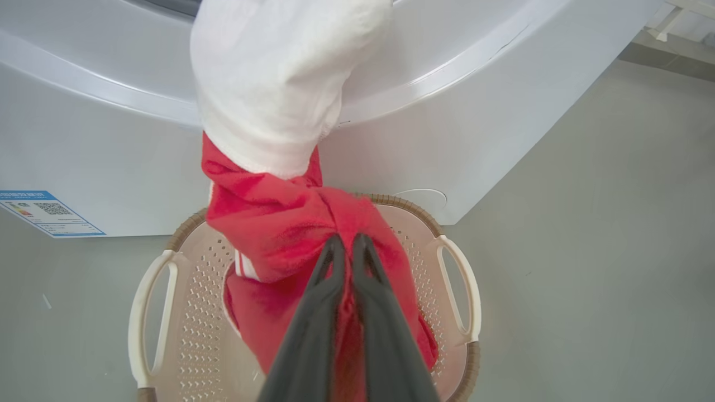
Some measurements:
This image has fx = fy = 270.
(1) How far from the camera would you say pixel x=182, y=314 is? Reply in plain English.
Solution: It's 23.9 cm away.
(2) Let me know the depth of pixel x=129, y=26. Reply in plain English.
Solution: Close to 17.5 cm.
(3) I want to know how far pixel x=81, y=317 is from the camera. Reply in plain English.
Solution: Maybe 31.1 cm.
